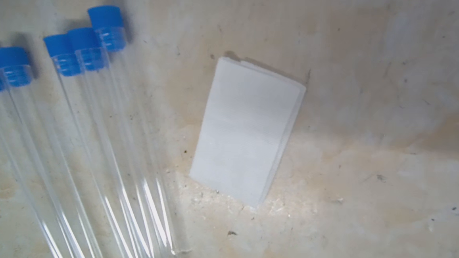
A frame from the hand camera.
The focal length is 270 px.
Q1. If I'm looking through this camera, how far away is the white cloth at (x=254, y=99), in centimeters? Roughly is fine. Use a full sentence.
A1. The camera is separated from the white cloth at (x=254, y=99) by 15cm.

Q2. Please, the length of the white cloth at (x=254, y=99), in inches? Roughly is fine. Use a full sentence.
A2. The maximum extent of the white cloth at (x=254, y=99) is roughly 3in.

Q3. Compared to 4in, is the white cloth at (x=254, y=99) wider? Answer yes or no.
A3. No.

